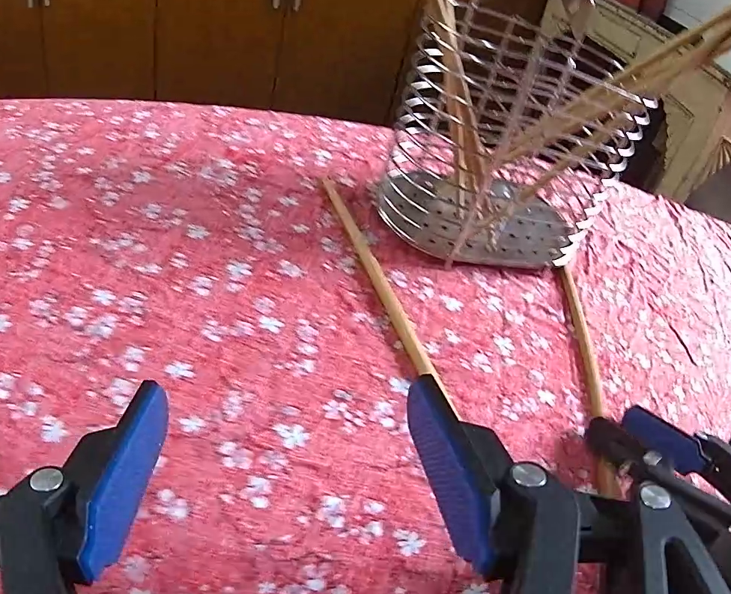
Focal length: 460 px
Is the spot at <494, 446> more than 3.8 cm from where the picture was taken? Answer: yep
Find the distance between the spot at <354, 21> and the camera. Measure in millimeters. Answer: roughly 1169 mm
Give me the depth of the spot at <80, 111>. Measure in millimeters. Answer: roughly 287 mm
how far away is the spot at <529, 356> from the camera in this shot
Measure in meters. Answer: roughly 0.236 m
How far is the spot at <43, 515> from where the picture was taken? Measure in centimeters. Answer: roughly 5.7 cm
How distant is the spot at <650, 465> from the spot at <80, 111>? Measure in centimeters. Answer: roughly 41.9 cm
